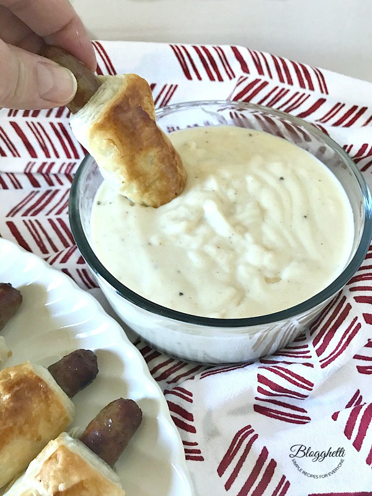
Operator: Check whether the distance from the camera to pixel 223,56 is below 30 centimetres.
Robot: no
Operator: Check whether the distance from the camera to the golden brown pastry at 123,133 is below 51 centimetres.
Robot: yes
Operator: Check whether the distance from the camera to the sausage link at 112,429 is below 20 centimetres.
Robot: no
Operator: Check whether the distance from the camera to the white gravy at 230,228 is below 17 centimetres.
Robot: no
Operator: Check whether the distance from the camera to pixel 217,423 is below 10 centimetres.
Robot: no
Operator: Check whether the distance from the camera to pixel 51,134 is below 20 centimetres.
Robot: no
